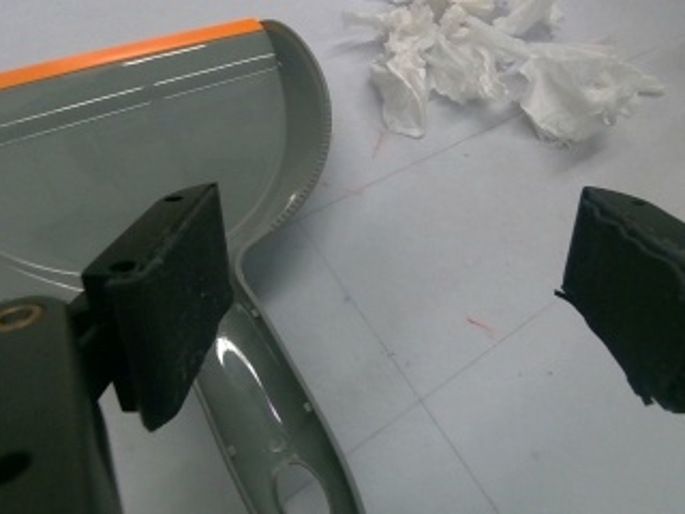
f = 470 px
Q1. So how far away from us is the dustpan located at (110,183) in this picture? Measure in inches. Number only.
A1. 8.0

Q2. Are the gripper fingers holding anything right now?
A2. No, there's nothing between them.

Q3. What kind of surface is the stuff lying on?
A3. A pale grey surface with thin lines

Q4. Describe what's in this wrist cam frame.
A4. A gripper's two black fingers are open above a pale surface, with a grey dustpan with an orange edge on the left and crumpled white tissue-like pieces at the top.

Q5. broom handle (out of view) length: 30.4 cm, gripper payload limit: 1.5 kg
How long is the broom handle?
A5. The broom handle is 30.4 cm long.

